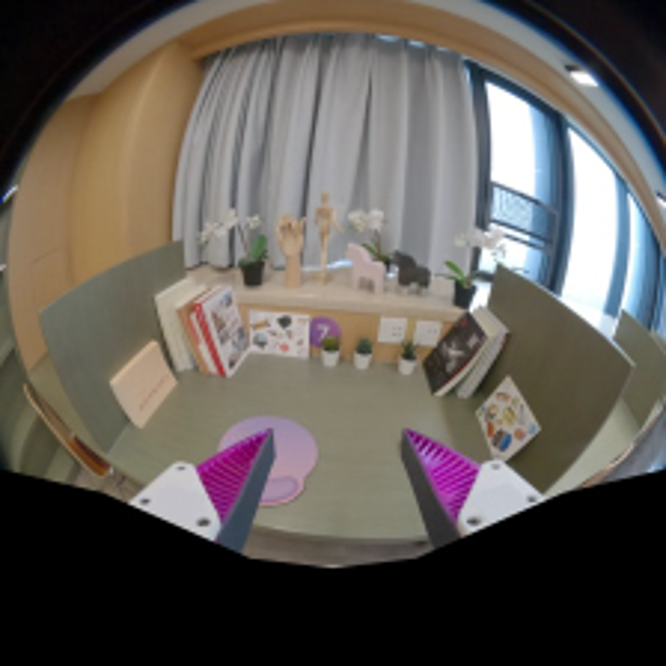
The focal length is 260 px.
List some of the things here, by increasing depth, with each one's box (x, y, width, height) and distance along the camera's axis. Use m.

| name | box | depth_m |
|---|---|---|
| book | [476, 378, 65, 83] | 0.528 |
| purple mouse pad | [217, 416, 101, 89] | 0.551 |
| book | [110, 342, 65, 86] | 0.571 |
| white orchid plant | [443, 226, 62, 62] | 0.614 |
| book | [455, 306, 53, 92] | 0.622 |
| book | [175, 285, 36, 90] | 0.711 |
| book | [155, 277, 47, 95] | 0.725 |
| white orchid plant | [199, 208, 69, 57] | 0.729 |
| book | [422, 312, 66, 83] | 0.737 |
| book | [199, 285, 51, 93] | 0.761 |
| wooden mannequin figure | [277, 214, 29, 74] | 0.779 |
| small potted plant | [398, 342, 18, 33] | 0.803 |
| small potted plant | [354, 339, 18, 30] | 0.820 |
| black horse figurine | [392, 250, 39, 38] | 0.827 |
| small potted plant | [321, 336, 18, 30] | 0.830 |
| pink horse figurine | [345, 244, 42, 50] | 0.832 |
| white orchid plant | [348, 208, 41, 54] | 0.843 |
| wooden mannequin figure | [315, 193, 30, 89] | 0.859 |
| book | [250, 309, 59, 48] | 0.867 |

